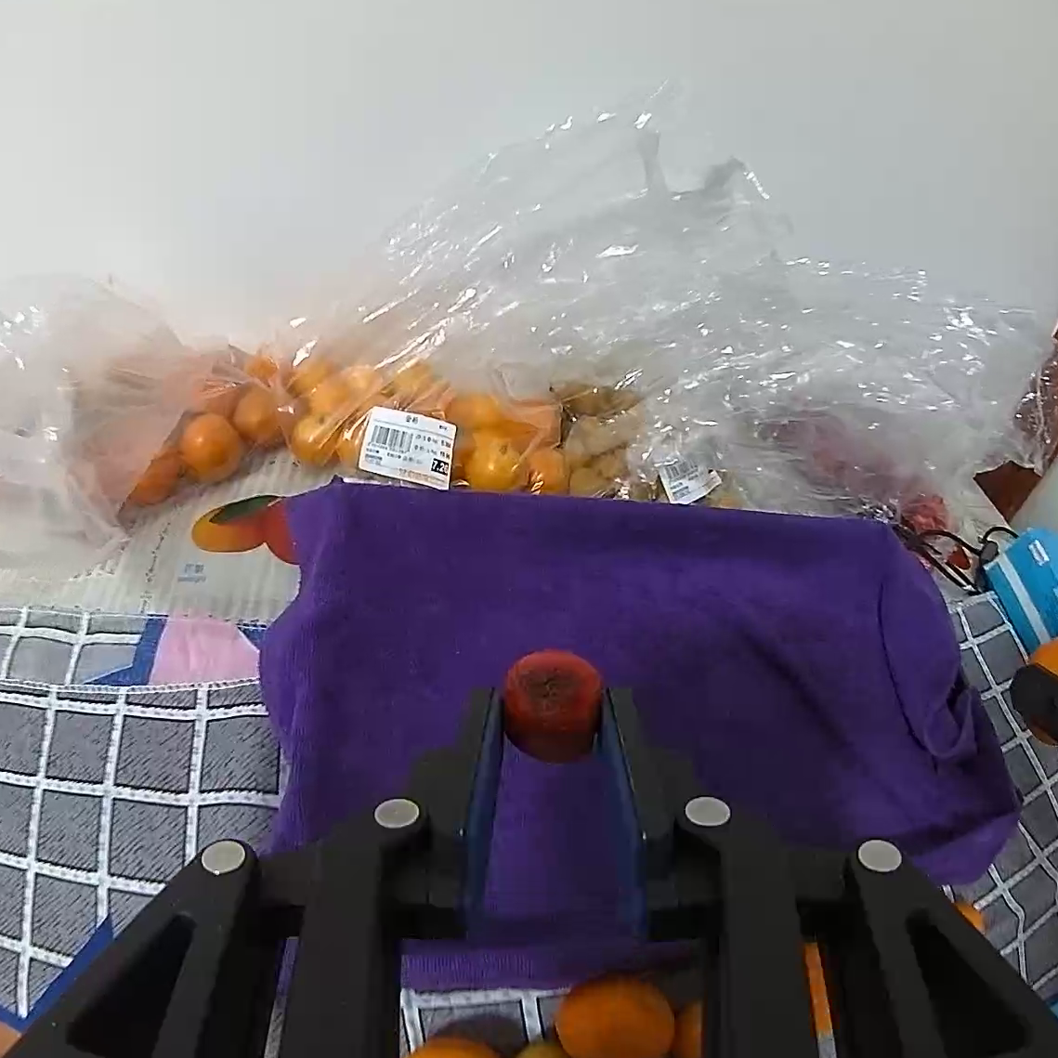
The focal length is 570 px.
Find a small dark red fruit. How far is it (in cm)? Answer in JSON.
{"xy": [549, 696], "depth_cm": 11.7}
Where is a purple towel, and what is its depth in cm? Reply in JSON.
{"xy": [791, 654], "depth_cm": 28.3}
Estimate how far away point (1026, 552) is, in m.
0.310
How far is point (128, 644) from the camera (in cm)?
21.4
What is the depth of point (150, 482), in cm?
26.6
